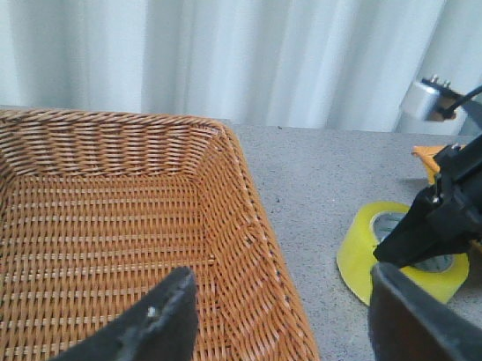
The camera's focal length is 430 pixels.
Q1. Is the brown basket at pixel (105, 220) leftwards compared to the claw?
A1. Yes.

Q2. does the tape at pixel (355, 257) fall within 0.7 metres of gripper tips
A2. Yes.

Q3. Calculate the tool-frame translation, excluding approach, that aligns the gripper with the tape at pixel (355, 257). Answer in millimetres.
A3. right: 69, down: 117

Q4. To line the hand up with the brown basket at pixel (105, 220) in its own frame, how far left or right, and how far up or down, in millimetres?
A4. left: 152, down: 86

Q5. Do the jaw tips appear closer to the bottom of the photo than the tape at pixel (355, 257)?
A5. Yes.

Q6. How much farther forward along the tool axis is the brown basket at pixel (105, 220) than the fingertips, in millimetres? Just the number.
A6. 256

